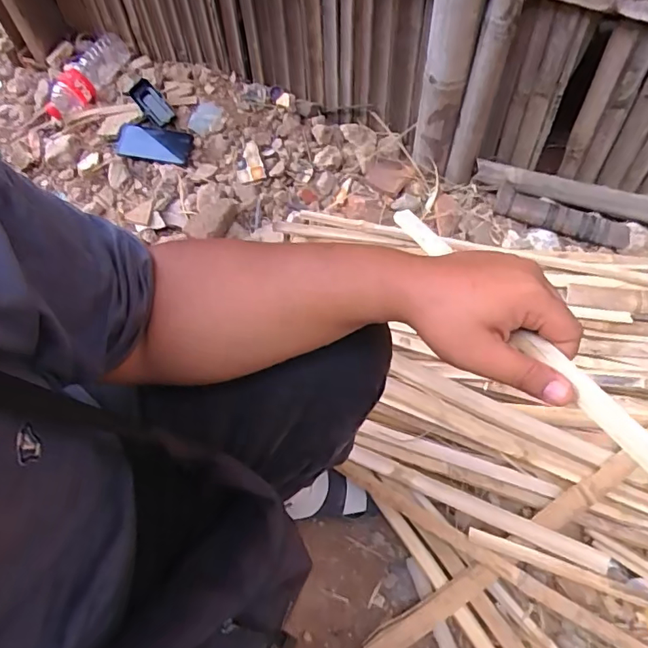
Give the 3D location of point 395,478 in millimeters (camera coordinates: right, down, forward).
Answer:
(102, 221, 746)

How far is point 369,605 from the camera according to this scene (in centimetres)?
74.0

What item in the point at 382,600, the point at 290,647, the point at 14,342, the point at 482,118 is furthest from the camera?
the point at 482,118

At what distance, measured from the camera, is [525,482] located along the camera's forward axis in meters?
0.751

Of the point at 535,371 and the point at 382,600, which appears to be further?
the point at 382,600

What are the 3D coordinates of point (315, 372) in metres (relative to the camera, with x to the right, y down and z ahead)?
(-0.007, 0.040, 0.431)

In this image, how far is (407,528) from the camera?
2.408ft

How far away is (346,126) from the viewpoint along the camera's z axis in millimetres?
1100

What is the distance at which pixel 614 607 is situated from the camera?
2.244 ft

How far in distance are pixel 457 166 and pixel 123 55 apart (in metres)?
0.846

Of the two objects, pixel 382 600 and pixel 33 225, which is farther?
pixel 382 600

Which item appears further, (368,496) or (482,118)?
(482,118)

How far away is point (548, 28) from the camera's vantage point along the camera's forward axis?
80.0cm

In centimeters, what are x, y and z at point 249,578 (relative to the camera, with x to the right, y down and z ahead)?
(-4.9, 16.7, 34.2)

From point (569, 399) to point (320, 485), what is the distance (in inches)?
18.84

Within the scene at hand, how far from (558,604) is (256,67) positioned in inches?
45.38

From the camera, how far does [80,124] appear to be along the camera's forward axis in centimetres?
116.3

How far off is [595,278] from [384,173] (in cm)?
44.0

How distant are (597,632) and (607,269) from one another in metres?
0.556

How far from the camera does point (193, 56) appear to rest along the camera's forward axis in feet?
3.920

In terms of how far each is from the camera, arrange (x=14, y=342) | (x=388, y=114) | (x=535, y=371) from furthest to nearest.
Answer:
(x=388, y=114) > (x=535, y=371) > (x=14, y=342)

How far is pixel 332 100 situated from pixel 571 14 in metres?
0.521

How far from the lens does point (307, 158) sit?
3.555 ft
